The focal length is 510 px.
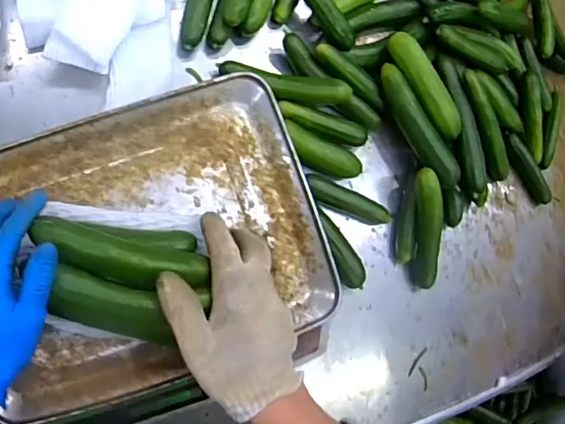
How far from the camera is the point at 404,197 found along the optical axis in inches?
24.87

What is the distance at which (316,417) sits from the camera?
0.372 m

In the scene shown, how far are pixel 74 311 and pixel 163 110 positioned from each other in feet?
0.629

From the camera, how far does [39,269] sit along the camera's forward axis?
0.318 meters

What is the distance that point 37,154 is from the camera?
1.316ft

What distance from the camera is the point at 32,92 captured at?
1.667 feet

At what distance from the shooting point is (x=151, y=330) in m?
0.385

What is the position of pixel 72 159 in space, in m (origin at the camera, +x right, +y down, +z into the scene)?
(-0.180, -0.044, 0.413)

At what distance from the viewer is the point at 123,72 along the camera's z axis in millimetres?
526

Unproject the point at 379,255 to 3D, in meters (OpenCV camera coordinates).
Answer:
(0.120, 0.053, 0.622)

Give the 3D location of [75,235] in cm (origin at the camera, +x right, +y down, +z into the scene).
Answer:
(-14.7, 1.9, 34.7)

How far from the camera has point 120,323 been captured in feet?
1.236

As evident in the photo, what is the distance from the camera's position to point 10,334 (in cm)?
31.4
